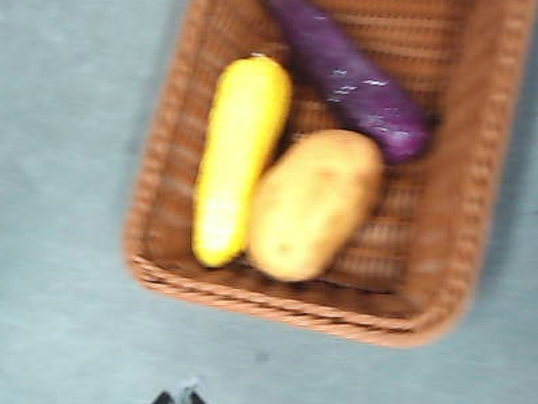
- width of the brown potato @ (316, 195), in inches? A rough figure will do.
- 2 in
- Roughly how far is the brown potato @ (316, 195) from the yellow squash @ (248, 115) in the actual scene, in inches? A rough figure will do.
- 3 in
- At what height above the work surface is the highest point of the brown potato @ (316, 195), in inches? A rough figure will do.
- 3 in
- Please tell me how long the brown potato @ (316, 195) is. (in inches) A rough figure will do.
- 4 in
